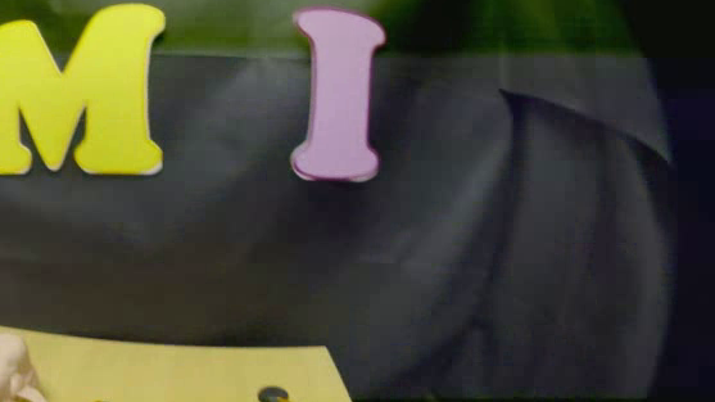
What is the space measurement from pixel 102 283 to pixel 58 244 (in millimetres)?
124

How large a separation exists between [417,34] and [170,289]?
768 millimetres

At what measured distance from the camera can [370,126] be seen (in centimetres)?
79.3

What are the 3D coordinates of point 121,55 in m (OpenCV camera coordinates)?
(-0.366, -0.301, 0.606)

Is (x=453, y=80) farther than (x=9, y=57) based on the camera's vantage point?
Yes

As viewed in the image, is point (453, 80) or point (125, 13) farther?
point (453, 80)

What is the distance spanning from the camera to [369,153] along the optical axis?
0.793m

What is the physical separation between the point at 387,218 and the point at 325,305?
0.788 ft

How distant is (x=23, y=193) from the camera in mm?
594

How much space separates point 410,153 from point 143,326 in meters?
0.678

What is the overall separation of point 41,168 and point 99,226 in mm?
169

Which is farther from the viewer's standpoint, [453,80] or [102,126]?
[453,80]

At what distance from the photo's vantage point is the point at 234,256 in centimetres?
76.0

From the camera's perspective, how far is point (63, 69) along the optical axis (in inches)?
22.97

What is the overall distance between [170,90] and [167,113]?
0.152ft

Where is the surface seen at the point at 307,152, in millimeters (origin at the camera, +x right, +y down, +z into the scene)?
(-85, -98, 747)

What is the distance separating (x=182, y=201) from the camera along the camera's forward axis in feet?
2.265

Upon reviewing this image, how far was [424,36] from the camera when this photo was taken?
2.676 ft

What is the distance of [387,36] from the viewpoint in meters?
0.771

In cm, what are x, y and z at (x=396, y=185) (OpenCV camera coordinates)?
(8.0, -3.7, 86.3)

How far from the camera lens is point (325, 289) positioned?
860 mm
